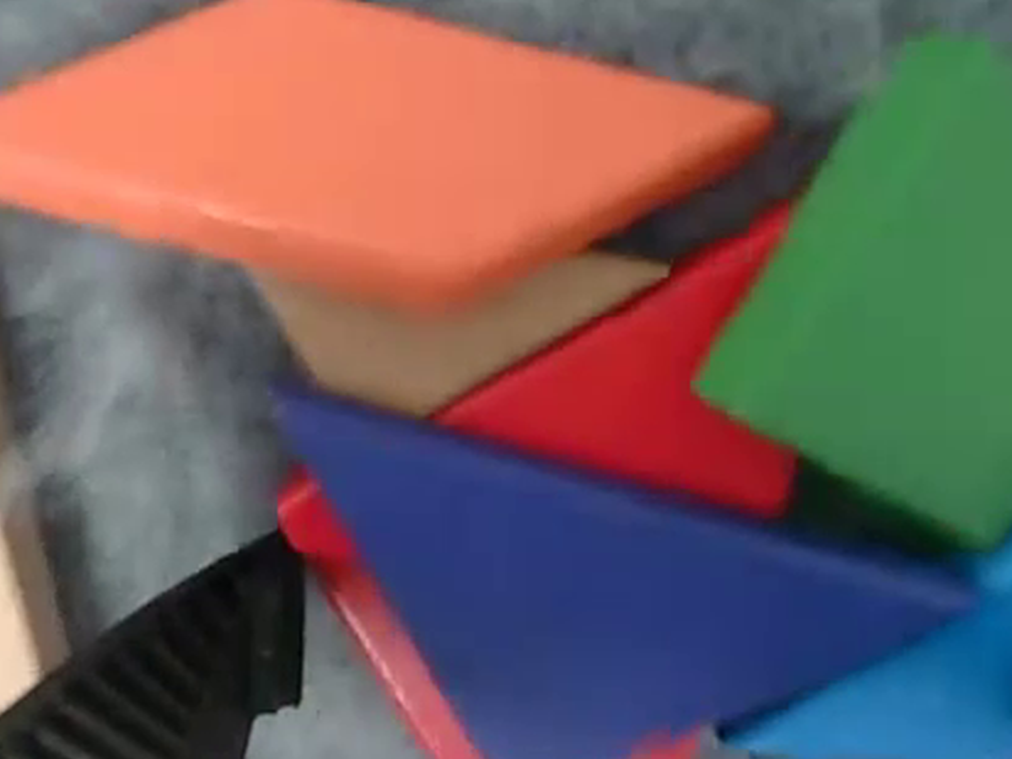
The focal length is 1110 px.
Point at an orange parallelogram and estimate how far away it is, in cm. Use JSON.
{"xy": [335, 141], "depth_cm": 9.7}
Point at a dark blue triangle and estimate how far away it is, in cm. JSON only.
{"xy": [603, 593], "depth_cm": 10.6}
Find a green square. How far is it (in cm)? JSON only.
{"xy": [934, 288], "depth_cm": 9.7}
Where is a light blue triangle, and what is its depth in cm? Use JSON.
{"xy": [944, 657], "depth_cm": 10.8}
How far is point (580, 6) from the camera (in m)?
0.11
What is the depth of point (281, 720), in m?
0.13
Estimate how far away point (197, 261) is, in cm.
11.6
